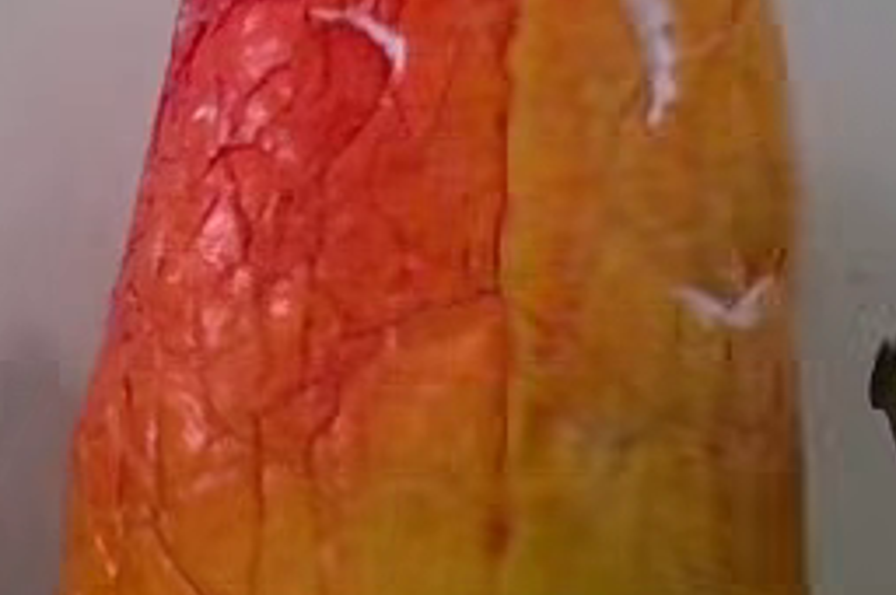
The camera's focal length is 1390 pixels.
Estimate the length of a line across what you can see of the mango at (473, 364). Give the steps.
Physical span ≈ 4.1 cm
Edges: (96, 364), (796, 364)
Span in pixels = 796 - 96 = 700 px
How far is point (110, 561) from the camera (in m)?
0.074
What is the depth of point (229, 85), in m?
0.081
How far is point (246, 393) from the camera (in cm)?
7.2
